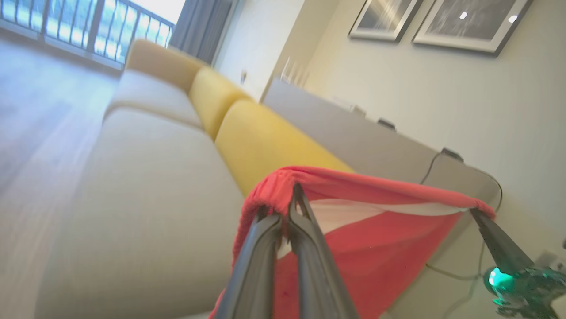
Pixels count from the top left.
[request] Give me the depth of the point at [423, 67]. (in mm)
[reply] 1120 millimetres
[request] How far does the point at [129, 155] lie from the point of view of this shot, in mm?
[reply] 715 millimetres
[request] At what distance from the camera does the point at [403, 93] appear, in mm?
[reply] 1162 millimetres
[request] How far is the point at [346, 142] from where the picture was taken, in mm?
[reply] 1021 millimetres
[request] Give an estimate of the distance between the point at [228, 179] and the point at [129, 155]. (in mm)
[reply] 353 millimetres
